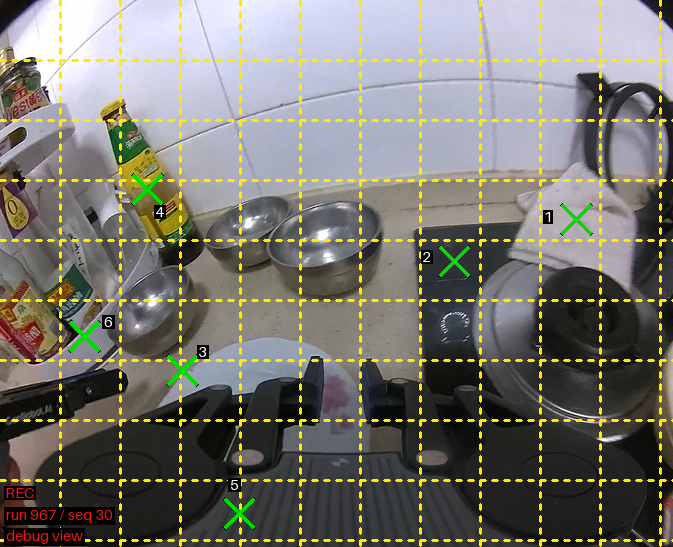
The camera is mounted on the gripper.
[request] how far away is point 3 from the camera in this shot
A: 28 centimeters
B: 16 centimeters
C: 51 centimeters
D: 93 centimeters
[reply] A
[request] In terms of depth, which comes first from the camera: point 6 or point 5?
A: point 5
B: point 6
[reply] A
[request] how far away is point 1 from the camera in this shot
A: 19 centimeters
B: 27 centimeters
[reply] B
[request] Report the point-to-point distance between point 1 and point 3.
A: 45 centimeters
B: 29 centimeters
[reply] A
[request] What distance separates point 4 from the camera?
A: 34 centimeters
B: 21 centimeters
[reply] A
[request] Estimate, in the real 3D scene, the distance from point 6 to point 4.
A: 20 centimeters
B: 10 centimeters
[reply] A
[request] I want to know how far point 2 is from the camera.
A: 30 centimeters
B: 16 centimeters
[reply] A
